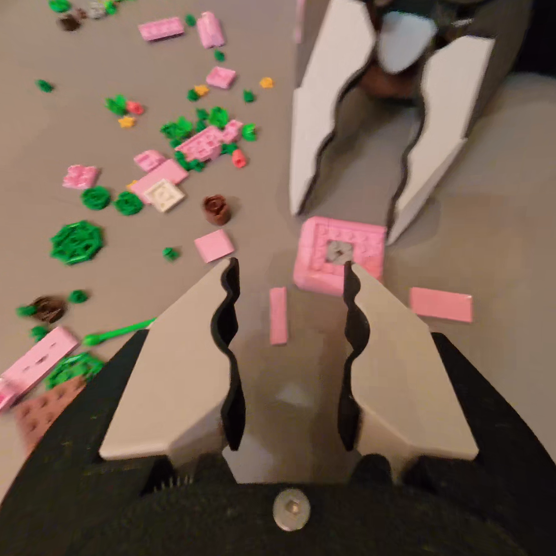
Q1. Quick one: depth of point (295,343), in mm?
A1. Around 166 millimeters.

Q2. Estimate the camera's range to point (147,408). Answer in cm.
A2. Around 7.1 centimeters.

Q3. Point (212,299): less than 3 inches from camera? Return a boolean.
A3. False

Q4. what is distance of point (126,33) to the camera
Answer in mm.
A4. Around 287 millimeters.

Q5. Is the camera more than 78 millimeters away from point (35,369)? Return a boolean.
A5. True

